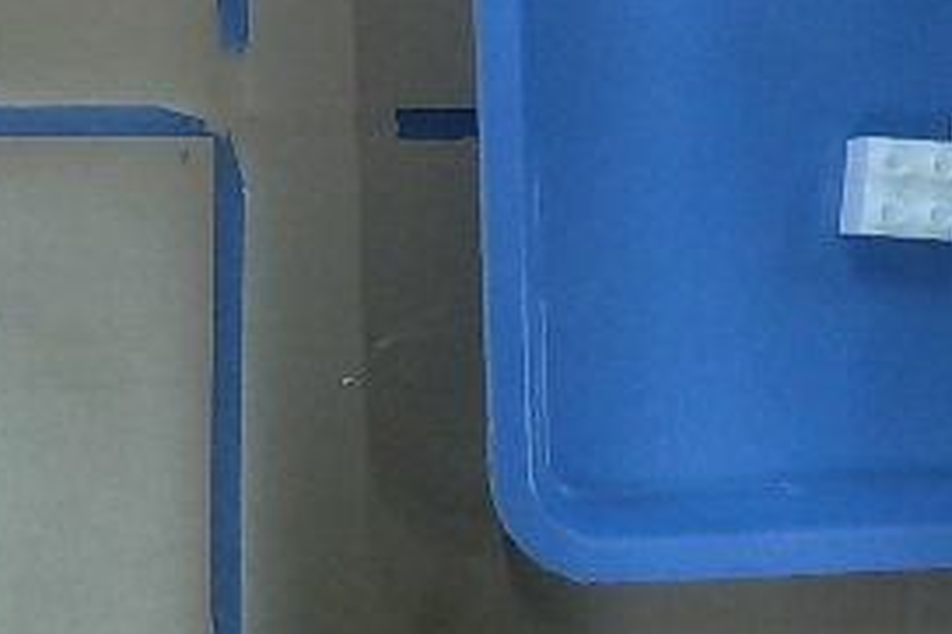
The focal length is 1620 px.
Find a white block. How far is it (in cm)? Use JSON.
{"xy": [904, 183], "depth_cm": 52.9}
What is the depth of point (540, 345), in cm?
54.8
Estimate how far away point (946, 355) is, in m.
0.553
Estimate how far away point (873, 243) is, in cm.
55.0
